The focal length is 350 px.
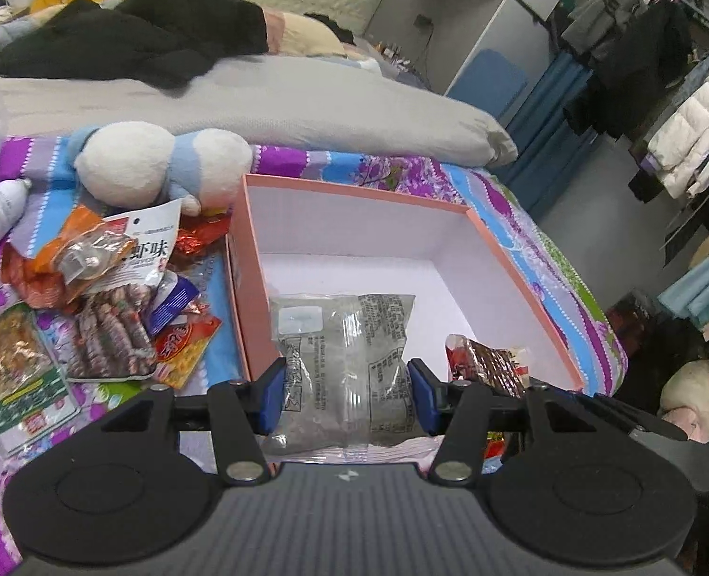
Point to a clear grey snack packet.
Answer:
(346, 345)

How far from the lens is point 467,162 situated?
0.940 metres

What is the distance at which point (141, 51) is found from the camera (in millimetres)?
467

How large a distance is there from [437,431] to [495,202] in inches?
35.23

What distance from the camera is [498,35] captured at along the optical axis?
147.8 centimetres

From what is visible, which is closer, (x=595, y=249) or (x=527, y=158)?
(x=595, y=249)

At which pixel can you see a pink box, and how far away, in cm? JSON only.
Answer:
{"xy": [251, 251], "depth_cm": 28.7}

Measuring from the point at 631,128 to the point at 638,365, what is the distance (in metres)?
1.130

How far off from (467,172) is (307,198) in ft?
2.170

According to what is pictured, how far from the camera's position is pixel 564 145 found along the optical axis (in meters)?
1.908

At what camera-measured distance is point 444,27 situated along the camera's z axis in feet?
5.383

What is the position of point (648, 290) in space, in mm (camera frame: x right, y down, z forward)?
(1843, 21, 1648)

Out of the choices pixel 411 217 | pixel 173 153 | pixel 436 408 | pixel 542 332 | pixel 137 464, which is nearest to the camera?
pixel 137 464

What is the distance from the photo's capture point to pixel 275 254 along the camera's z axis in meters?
0.444

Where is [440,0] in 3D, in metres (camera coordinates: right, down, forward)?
(0.537, -1.764, 1.589)

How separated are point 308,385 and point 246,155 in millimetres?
353

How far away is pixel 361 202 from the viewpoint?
0.424 meters

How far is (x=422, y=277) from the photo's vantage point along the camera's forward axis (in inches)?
21.09

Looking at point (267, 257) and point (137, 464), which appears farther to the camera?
point (267, 257)
